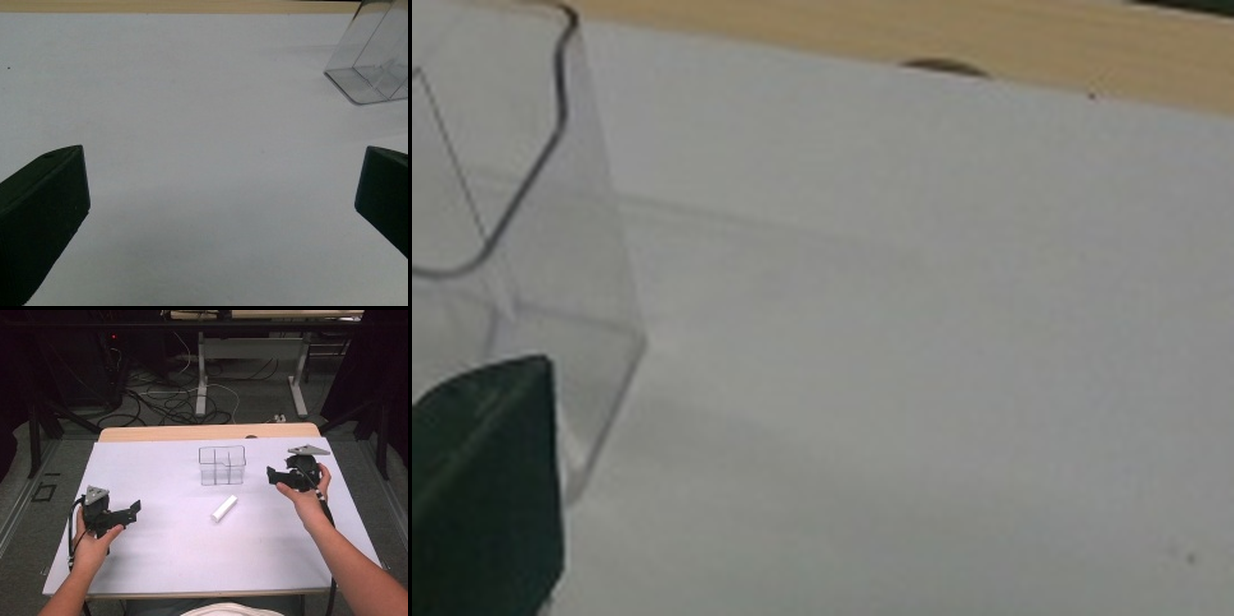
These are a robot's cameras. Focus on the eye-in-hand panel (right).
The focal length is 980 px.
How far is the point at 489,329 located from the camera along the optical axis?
0.19 meters

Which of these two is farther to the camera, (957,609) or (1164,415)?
(1164,415)

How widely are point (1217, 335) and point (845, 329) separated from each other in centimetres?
10.4

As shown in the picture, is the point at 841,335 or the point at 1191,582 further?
the point at 841,335

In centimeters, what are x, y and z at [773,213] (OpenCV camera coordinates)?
(-1.5, -2.9, 30.2)

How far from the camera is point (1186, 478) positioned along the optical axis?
243mm

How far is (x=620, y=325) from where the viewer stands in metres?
0.25

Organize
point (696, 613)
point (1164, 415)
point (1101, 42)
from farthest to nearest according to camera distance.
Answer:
point (1101, 42) > point (1164, 415) > point (696, 613)

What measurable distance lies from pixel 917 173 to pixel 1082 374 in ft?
0.29

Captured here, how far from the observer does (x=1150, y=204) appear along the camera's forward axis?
0.996 ft

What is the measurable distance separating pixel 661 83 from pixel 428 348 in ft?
0.56

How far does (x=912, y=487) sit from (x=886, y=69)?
16.7cm

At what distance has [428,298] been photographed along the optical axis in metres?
0.19

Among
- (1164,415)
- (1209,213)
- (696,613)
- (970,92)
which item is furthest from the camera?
(970,92)

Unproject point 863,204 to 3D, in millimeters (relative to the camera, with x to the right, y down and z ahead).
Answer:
(12, -32, 305)

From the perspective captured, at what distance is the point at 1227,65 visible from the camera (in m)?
0.38

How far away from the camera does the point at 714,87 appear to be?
1.125 feet

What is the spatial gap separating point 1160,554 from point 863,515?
0.07 m

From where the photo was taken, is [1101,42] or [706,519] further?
[1101,42]

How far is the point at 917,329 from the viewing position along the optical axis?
27.3cm

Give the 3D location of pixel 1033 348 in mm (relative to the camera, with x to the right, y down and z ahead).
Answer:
(58, 11, 269)

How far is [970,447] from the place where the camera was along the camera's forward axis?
0.815ft

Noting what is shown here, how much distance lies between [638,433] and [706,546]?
37 millimetres
